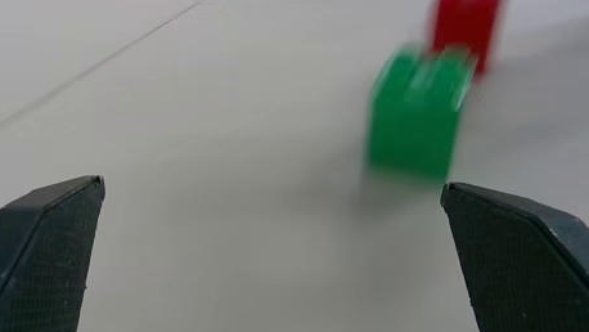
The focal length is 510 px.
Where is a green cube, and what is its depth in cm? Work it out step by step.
Position in the image: (421, 92)
Opposite edges: (372, 102), (459, 116)
Span in the image = sqrt((459 - 372)**2 + (116 - 102)**2) = 88 px
True span ~ 3.3 cm
Distance = focal length * true span / span in the image = 510 * 3.3 / 88 = 19.1 cm
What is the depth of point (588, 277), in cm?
6.4
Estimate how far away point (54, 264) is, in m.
0.075
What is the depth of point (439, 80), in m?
0.202
